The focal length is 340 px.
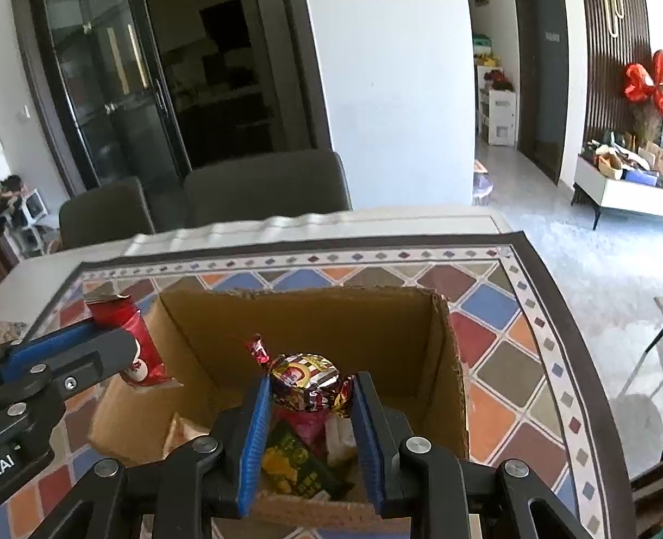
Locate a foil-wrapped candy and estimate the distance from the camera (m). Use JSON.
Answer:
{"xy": [308, 379], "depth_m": 0.117}

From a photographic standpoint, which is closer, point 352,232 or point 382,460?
point 382,460

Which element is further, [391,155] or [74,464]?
[391,155]

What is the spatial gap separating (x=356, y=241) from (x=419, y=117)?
89.3 centimetres

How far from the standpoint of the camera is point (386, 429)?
3.30 inches

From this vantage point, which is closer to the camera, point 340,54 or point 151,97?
point 340,54

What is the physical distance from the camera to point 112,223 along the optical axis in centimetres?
79.7

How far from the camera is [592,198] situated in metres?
1.707

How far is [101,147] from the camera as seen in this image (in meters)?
1.453

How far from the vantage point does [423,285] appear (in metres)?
0.453

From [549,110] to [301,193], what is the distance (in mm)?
2869

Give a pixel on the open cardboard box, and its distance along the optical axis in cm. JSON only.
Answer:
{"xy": [450, 347], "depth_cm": 19.3}

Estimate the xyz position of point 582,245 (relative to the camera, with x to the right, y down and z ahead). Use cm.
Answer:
(153.7, -17.6, 162.2)

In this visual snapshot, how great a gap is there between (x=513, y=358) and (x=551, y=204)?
7.383 ft

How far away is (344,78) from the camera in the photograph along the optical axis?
111.5 centimetres

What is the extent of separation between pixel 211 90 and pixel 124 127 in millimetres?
1953

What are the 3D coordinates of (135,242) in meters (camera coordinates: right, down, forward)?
(-0.455, -0.069, 0.686)

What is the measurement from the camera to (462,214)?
0.594 meters

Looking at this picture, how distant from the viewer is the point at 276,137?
1552mm
